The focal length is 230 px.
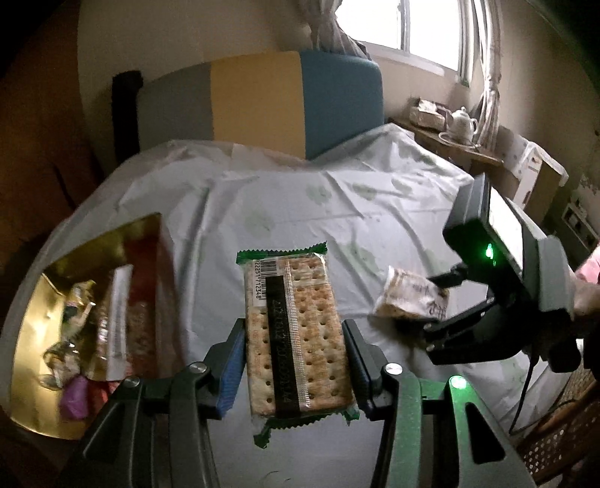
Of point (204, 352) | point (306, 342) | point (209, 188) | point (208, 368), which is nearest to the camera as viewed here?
point (208, 368)

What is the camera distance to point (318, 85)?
2.453 ft

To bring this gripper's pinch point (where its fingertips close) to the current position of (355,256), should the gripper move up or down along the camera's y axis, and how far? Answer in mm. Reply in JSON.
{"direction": "up", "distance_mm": 42}

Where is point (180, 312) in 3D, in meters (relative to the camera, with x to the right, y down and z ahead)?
(-0.123, 0.055, 0.226)

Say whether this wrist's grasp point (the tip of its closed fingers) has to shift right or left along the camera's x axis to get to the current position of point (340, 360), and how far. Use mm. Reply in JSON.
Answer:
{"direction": "right", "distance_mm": 21}

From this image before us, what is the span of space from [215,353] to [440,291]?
9.36 inches

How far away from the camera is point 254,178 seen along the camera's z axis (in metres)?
0.45

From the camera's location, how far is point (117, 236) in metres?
0.27

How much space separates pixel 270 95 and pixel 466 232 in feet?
3.09

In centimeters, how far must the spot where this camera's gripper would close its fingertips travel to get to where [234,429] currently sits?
11.1

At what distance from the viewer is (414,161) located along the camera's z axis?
68.6 centimetres

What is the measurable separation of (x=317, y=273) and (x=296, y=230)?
20.8 centimetres

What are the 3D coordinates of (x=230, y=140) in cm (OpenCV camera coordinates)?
(-26.7, -50.8, 84.4)

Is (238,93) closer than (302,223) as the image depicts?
No

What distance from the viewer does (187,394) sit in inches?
2.38

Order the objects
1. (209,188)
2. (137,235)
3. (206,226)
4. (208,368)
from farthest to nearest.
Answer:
(209,188)
(206,226)
(137,235)
(208,368)

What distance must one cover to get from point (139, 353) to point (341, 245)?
0.27 meters

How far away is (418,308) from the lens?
8.22 inches

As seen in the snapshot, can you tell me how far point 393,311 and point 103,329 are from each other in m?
0.31

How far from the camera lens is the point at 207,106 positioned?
74.6 cm

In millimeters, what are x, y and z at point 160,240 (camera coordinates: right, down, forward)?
(-153, -25, 232)

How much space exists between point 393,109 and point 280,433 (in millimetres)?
1507

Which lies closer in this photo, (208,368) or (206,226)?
(208,368)

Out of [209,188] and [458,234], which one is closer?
[458,234]

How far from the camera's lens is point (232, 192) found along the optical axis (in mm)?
406

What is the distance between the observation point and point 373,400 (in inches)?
2.57

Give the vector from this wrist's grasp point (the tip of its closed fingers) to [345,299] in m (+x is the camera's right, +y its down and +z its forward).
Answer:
(0.057, 0.006, 0.115)
